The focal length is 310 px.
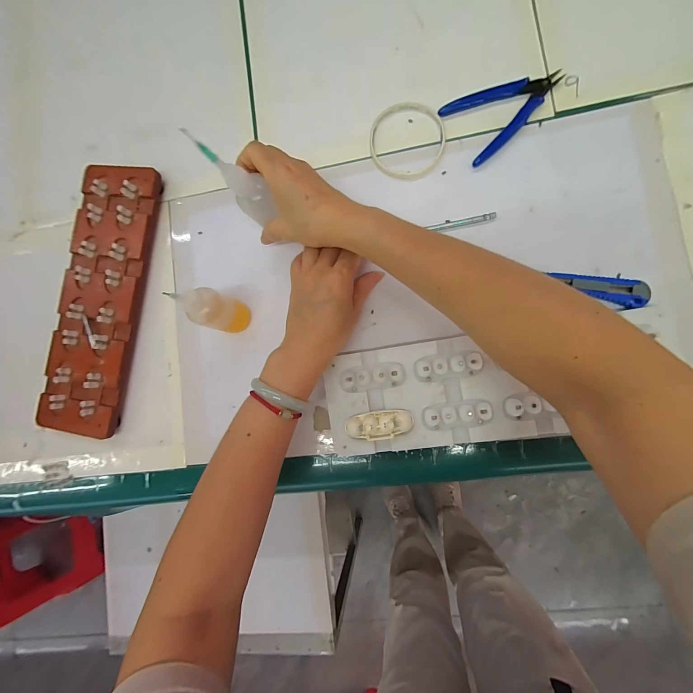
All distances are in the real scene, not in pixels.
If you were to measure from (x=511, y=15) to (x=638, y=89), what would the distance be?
0.15 meters

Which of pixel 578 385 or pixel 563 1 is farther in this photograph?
pixel 563 1

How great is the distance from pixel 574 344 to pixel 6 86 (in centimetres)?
73.8

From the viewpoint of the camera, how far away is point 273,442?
0.822ft

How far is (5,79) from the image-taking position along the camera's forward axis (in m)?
0.43

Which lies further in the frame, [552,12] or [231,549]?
[552,12]

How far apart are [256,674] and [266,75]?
1.64m

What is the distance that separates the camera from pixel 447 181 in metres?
0.33

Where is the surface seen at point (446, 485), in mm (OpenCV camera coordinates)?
(329, 458, 1013)

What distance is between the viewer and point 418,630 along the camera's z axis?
0.60m

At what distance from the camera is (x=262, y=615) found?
62.0 centimetres

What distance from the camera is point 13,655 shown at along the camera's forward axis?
1319mm

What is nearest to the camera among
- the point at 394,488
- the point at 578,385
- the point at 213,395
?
the point at 578,385

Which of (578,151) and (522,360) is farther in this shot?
(578,151)

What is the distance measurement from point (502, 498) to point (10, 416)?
4.155ft

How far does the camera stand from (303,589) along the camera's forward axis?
0.61 meters

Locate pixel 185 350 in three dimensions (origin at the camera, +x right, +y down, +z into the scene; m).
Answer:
(-0.187, 0.004, 0.358)

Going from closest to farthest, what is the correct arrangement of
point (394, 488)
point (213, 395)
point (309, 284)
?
1. point (309, 284)
2. point (213, 395)
3. point (394, 488)

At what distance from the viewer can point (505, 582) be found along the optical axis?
68.0 centimetres

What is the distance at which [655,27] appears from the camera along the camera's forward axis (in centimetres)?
30.9

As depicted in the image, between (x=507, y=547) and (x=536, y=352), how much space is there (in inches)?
46.75

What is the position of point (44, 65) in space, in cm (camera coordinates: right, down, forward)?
(-42.1, -39.2, 43.0)

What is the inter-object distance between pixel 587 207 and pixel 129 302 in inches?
19.70
